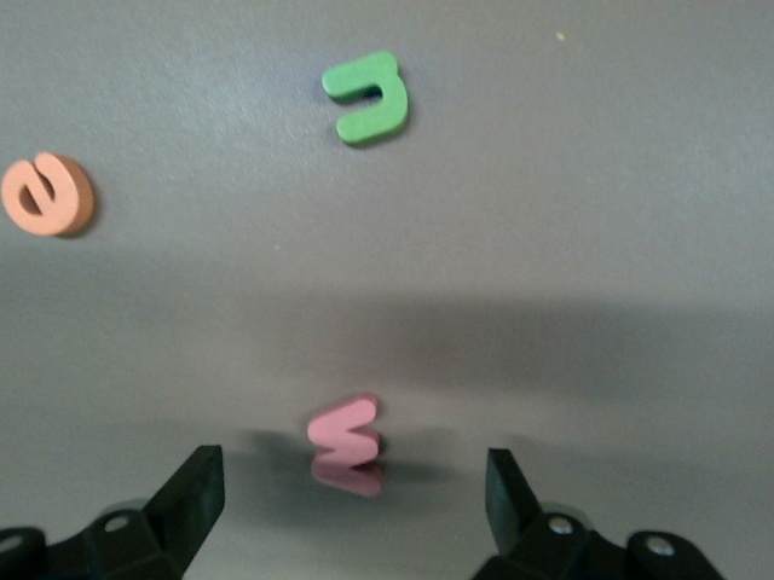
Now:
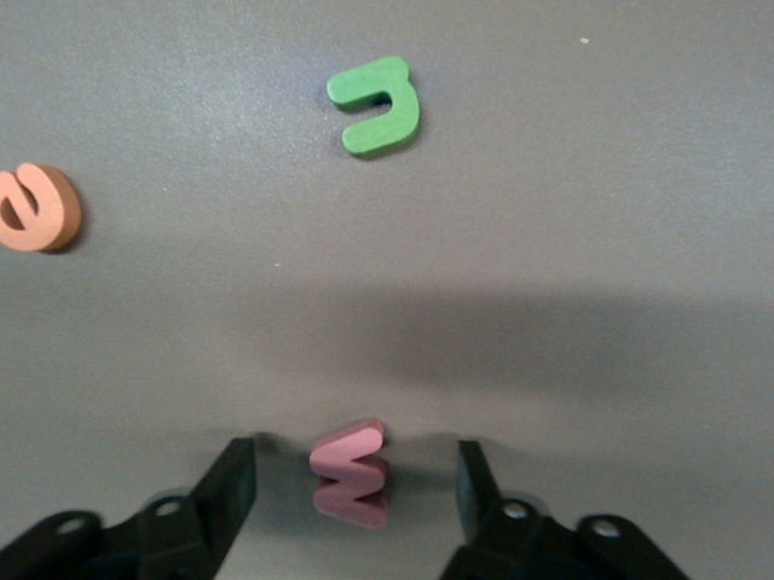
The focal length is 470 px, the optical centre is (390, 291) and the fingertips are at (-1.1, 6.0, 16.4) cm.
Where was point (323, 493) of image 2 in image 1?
[320, 462]
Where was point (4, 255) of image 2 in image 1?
[22, 239]
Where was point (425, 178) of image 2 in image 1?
[414, 165]
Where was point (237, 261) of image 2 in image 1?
[239, 244]
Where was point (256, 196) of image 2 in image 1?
[257, 183]
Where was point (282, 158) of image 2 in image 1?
[281, 148]
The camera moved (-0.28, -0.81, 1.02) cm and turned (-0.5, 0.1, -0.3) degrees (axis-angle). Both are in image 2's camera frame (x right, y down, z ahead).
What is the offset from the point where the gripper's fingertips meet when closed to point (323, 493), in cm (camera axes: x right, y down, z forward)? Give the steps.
In image 1: (320, 462)
Lens distortion: small
Corrected for the turn = (320, 462) rotated by (0.5, -0.1, 0.3) degrees = (319, 457)
Disparity in y = 457 - 493 = -36 px
Pixels from centre = 457 - 291 = 166 px
Depth = (focal length * move down - pixels from centre * move ahead) / disparity = (470 * (-0.81) - 166 * 1.02) / (-36) = (-380.7 - 169.32) / (-36) = -550.02 / (-36) = 15.3 cm
Right of the camera = (x - centre x) * depth / focal length = (323 - 390) * 15.3 / 470 = -2.2 cm
Down from the camera = (y - centre y) * depth / focal length = (493 - 291) * 15.3 / 470 = 6.6 cm
From the fingertips = (right, down, depth) - fingertips = (-2.2, 6.6, 15.3) - (-1.1, 6.0, 16.4) = (-1.1, 0.6, -1.1) cm
Would the fingertips close on that exact spot? yes
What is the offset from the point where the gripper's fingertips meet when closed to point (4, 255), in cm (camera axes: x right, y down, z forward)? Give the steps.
In image 1: (22, 239)
Lens distortion: small
Corrected for the turn = (22, 239) rotated by (0.5, -0.1, 0.3) degrees = (21, 233)
Disparity in y = 233 - 255 = -22 px
Pixels from centre = 233 - 291 = -58 px
Depth = (focal length * move down - pixels from centre * move ahead) / disparity = (470 * (-0.81) - (-58) * 1.02) / (-22) = (-380.7 - (-59.16)) / (-22) = -321.54 / (-22) = 14.6 cm
Right of the camera ~ -12.2 cm
Down from the camera ~ -1.1 cm
From the fingertips = (right, down, depth) - fingertips = (-12.2, -1.1, 14.6) - (-1.1, 6.0, 16.4) = (-11.1, -7.1, -1.8) cm
Would the fingertips close on that exact spot? no
